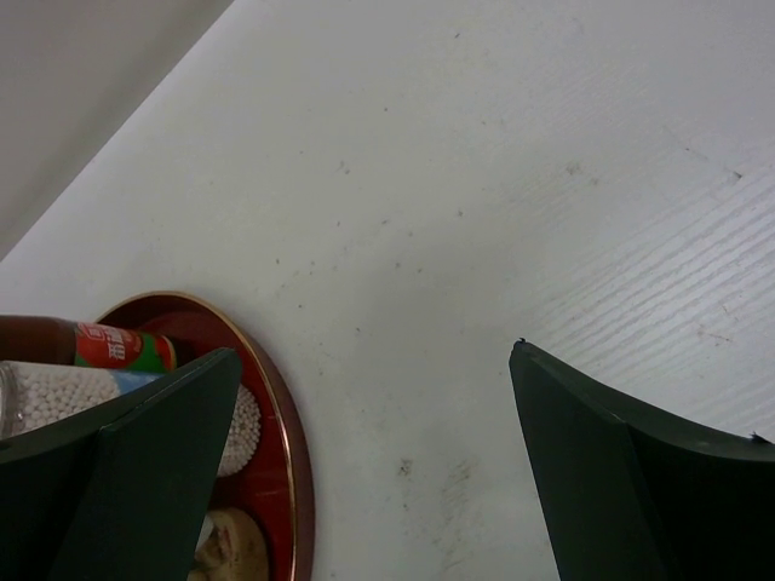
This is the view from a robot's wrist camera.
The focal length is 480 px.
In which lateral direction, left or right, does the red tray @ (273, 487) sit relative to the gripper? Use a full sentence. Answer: For alignment with the red tray @ (273, 487), the direction of travel is left.
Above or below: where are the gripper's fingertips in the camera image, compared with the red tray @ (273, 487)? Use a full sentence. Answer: In the camera image, the gripper's fingertips are above the red tray @ (273, 487).
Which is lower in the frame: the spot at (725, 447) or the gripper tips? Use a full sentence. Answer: In the frame, the spot at (725, 447) appears lower than the gripper tips.
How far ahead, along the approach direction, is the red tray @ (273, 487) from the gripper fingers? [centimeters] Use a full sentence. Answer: Along the tool axis, the red tray @ (273, 487) sits beyond the tool tip by 1.2 centimeters.
